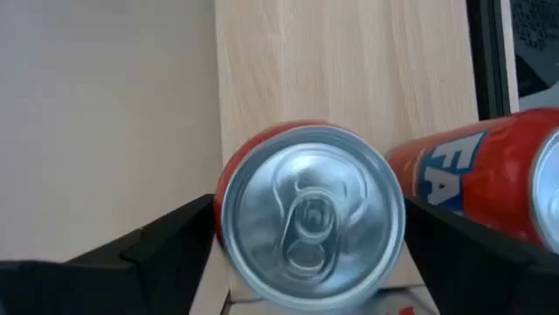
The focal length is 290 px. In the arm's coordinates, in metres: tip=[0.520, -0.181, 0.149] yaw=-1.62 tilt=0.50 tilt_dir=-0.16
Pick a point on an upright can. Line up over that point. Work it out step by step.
Upright can: at (307, 214)
Going straight down, the gripper lands at: (309, 207)
Error right in the picture ≈ -0.004 m
Error up in the picture ≈ -0.001 m
Picture right, in the arm's axes = (cos(yaw), sin(yaw)) = (cos(-1.62), sin(-1.62)) = (-0.049, -0.999)
Picture up, in the arm's axes = (-sin(yaw), cos(yaw)) = (0.999, -0.049)
Move = error right * picture right + error up * picture up = -0.004 * (-0.049, -0.999) + (-0.001) * (0.999, -0.049) = (-0.001, 0.004) m
New position = tip + move = (0.520, -0.181) + (-0.001, 0.004) = (0.519, -0.177) m
Distance to move = sqrt((-0.001)^2 + 0.004^2) = 0.004 m
Lined up to begin with (within 0.02 m)? 0.004 < 0.02, so yes
